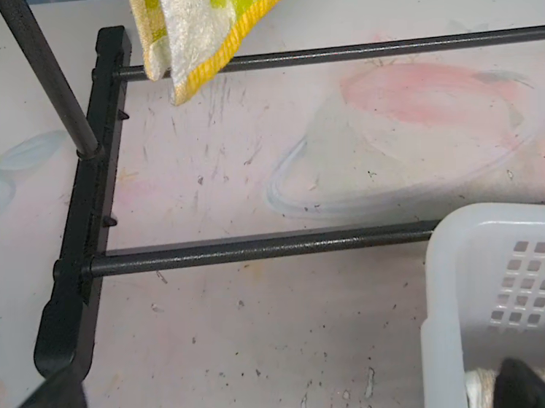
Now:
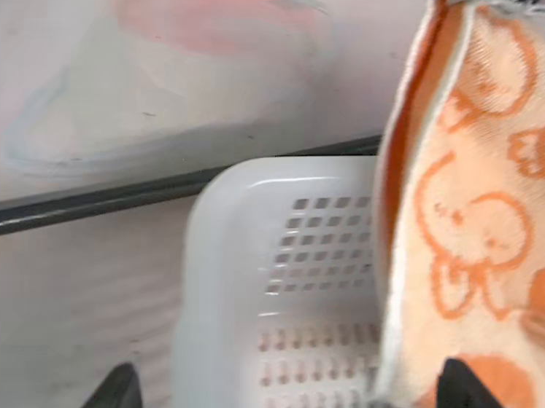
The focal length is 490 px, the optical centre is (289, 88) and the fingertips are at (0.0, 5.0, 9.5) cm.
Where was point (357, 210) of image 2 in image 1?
out of view
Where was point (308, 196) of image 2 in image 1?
[529, 239]
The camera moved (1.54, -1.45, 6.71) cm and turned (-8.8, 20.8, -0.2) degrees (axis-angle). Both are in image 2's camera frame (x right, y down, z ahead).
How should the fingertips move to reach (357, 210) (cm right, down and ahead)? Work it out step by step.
Match in image 1: out of view, so can't triangulate
Depth by eye ≈ 23.8 cm
Right of the camera ≈ 3.3 cm
Down from the camera ≈ 5.5 cm
From the fingertips = (right, down, depth) − fingertips = (3.3, 5.5, 23.8) − (0.0, 5.0, 9.5) = (3.3, 0.5, 14.3) cm
Is that point where the fingertips would close? no
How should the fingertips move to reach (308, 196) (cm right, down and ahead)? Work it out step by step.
Match in image 1: (529, 239)
Lens distortion: small, but non-square pixels can throw off triangulation
Depth by eye ≈ 22.6 cm
Right of the camera ≈ 0.9 cm
Down from the camera ≈ 4.6 cm
From the fingertips = (right, down, depth) − fingertips = (0.9, 4.6, 22.6) − (0.0, 5.0, 9.5) = (0.9, -0.4, 13.1) cm
Is that point where the fingertips would close? no
